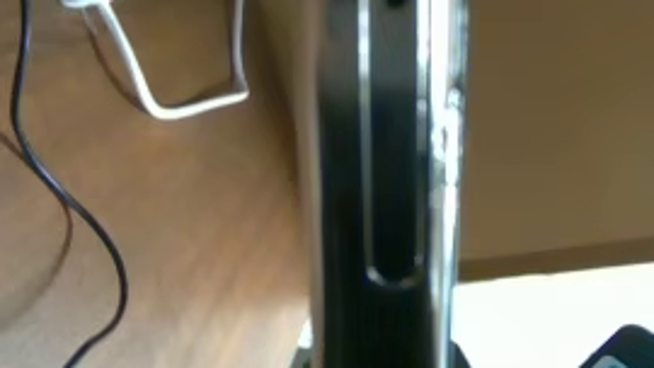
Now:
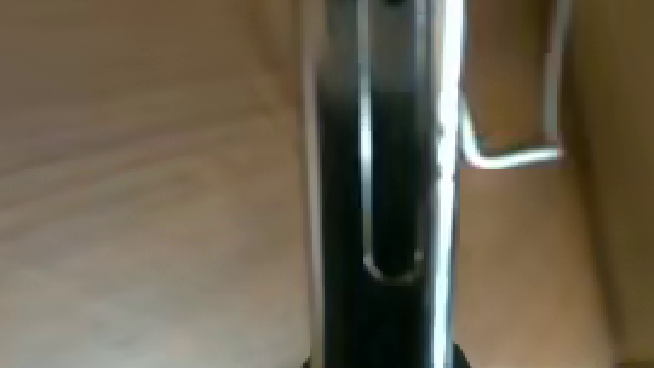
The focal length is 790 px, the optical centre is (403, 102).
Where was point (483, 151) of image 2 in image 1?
[163, 101]
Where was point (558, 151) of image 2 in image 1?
[246, 93]
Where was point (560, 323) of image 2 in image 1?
[264, 252]
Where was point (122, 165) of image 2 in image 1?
out of view
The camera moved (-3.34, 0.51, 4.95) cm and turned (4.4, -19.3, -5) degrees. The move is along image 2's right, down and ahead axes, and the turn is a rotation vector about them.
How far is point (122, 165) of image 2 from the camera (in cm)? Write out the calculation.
In image 1: out of view, so can't triangulate
Depth ≈ 29.6 cm
